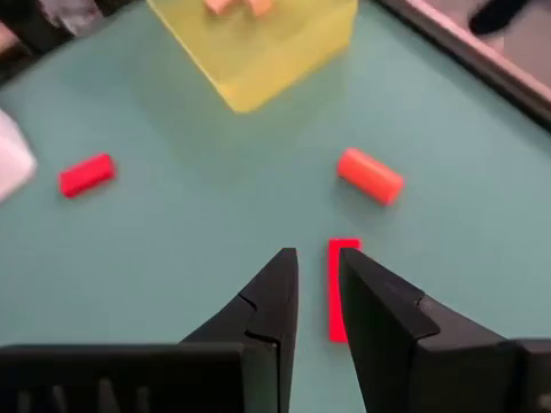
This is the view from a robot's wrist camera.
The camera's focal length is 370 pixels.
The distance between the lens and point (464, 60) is 395 mm.
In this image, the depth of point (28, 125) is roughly 506 mm.
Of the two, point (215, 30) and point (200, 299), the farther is point (215, 30).
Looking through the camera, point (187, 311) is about 364 mm away.
